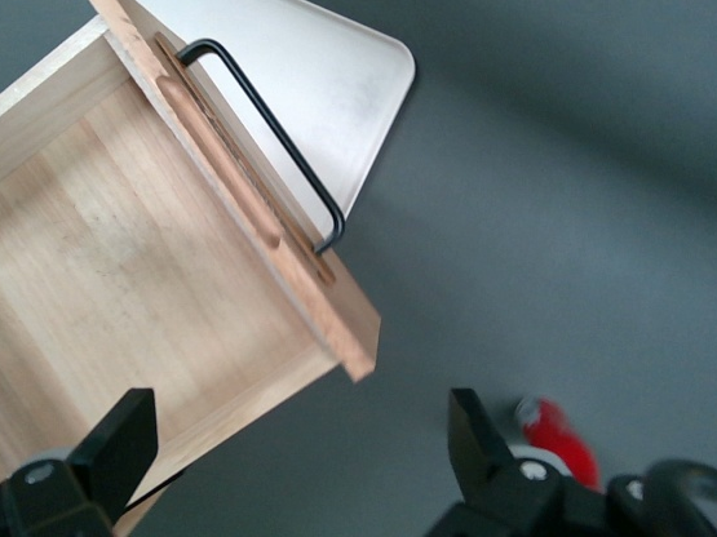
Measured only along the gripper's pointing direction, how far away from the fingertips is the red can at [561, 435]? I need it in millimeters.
around 303 mm
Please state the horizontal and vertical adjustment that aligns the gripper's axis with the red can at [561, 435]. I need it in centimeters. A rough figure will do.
right 23 cm, then down 19 cm
